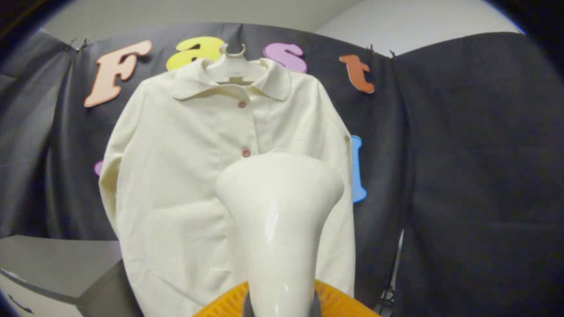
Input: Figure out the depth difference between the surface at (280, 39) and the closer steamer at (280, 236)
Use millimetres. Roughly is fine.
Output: 734 mm
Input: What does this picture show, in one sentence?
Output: It shows a cream button-up shirt hanging before a black cloth decorated with colourful letters, with a flared white object in front of it.
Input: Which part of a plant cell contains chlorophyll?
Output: The chloroplast
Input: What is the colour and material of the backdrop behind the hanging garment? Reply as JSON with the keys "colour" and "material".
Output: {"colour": "black", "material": "fabric"}
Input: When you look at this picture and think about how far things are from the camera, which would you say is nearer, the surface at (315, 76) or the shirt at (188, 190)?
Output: the shirt at (188, 190)
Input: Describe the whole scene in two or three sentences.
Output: A cream long-sleeved shirt with brown buttons hangs on a white hanger in front of a black fabric backdrop. Colourful letters are attached to the backdrop behind it. A smooth white object with a flared top stands in the foreground, with something orange below it.
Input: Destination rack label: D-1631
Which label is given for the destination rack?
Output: The destination rack label is D-1631.
